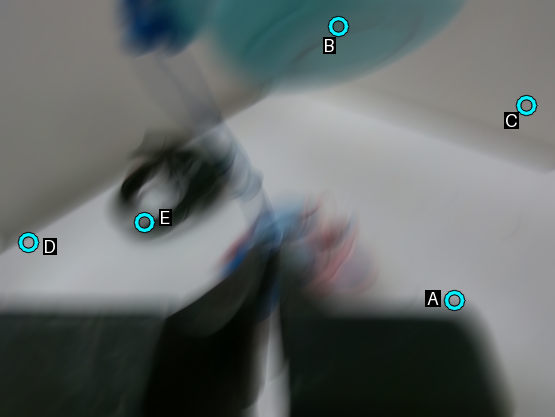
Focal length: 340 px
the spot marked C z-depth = 463 millimeters
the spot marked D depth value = 570 millimeters
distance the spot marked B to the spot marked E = 489 millimeters
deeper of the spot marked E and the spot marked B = The spot marked E
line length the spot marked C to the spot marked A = 299 millimeters
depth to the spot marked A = 365 millimeters
